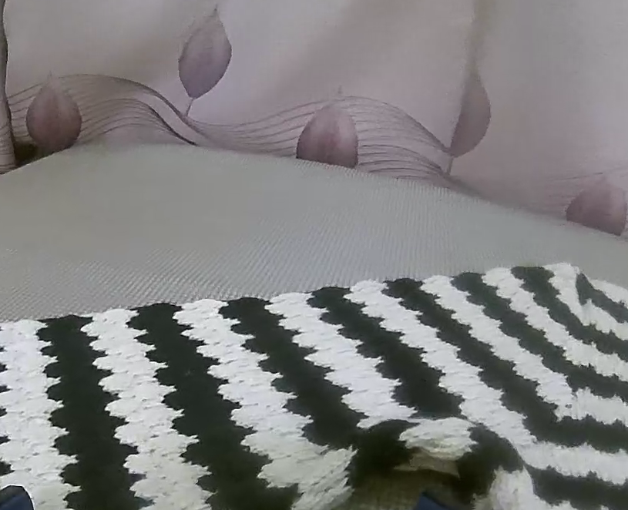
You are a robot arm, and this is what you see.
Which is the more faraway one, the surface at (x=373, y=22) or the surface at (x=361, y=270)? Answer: surface at (x=373, y=22)
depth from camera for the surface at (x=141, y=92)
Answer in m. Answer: 0.560
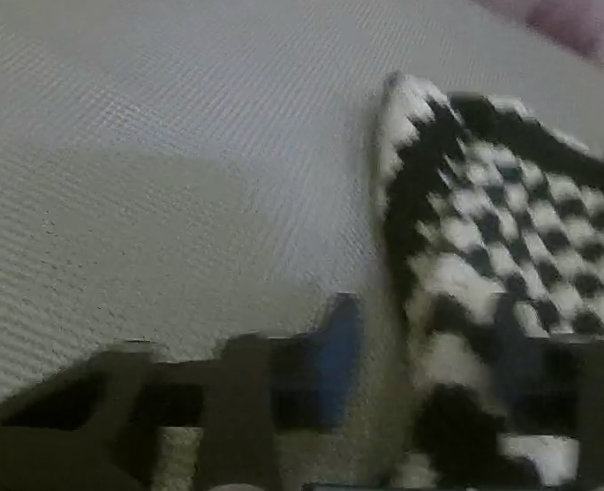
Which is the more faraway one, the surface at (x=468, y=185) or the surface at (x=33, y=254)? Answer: surface at (x=468, y=185)
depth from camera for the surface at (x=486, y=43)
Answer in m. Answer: 0.385
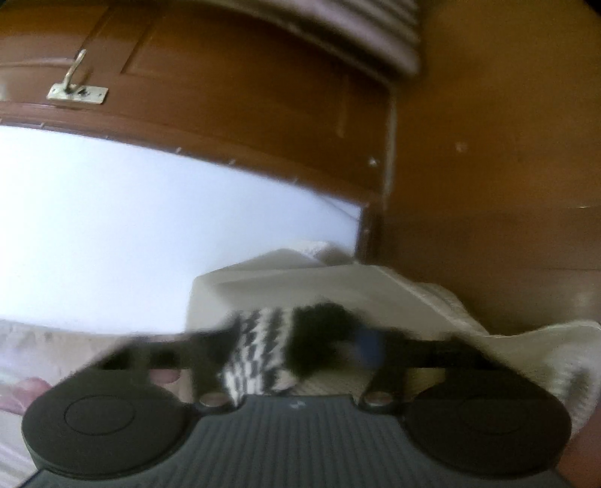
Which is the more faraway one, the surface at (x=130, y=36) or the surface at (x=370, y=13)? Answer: surface at (x=370, y=13)
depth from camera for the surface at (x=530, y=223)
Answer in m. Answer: 0.413
